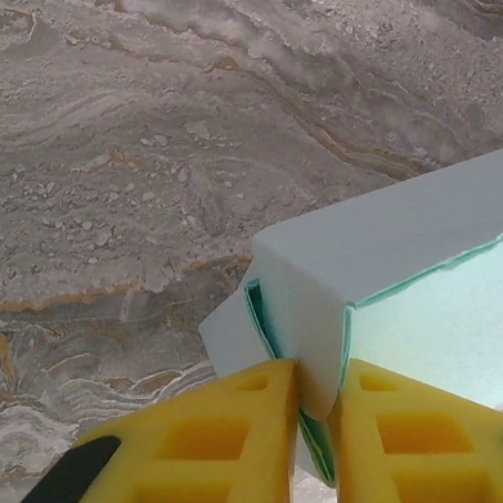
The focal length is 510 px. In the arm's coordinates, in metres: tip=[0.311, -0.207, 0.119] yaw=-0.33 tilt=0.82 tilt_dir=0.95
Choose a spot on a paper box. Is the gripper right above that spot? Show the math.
Paper box: at (475, 275)
Spot straight below the gripper: (313, 388)
Offset right in the picture: about 0.031 m
Offset up in the picture: about 0.021 m
Picture right, in the arm's axes = (cos(yaw), sin(yaw)) = (cos(-0.33), sin(-0.33)) = (0.946, -0.324)
Picture up, in the arm's axes = (-sin(yaw), cos(yaw)) = (0.324, 0.946)
Move = offset right * picture right + offset up * picture up = 0.031 * (0.946, -0.324) + 0.021 * (0.324, 0.946) = (0.036, 0.010) m
New position = tip + move = (0.311, -0.207) + (0.036, 0.010) = (0.347, -0.197) m
Distance to move = sqrt(0.036^2 + 0.010^2) = 0.037 m
Lined up (within 0.02 m)? 0.037 >= 0.02, so no
